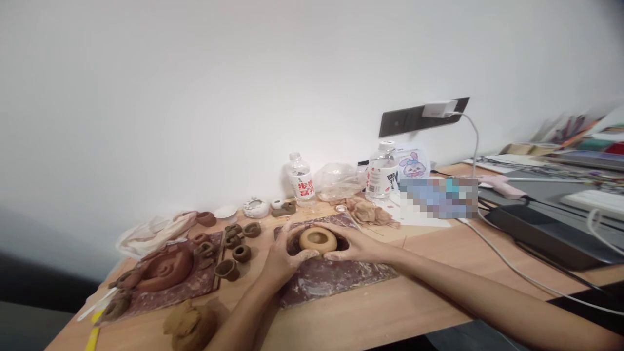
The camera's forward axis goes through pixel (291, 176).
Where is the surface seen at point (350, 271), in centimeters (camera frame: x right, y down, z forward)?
(10.5, 22.4, 27.6)

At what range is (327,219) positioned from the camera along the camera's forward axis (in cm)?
39.9

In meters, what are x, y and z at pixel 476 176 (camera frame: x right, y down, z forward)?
(0.531, 0.000, 0.445)

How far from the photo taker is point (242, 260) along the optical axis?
0.328m

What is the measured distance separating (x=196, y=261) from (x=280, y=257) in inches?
9.14

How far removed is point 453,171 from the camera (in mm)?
520

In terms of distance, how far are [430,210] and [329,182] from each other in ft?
0.935

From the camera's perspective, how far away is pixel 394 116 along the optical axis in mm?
420

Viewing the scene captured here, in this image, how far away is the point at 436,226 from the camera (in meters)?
0.343

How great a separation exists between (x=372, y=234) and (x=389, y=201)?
0.155 meters

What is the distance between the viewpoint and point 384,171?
36.4cm

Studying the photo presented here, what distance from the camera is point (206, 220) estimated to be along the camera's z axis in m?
0.447

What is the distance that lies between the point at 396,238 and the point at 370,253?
0.123 meters

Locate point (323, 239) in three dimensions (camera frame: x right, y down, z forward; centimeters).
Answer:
(6.7, 17.9, 33.2)

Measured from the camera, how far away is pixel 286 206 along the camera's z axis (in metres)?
0.438

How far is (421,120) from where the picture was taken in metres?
0.444

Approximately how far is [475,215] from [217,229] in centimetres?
64.4

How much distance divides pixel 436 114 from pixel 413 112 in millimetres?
52
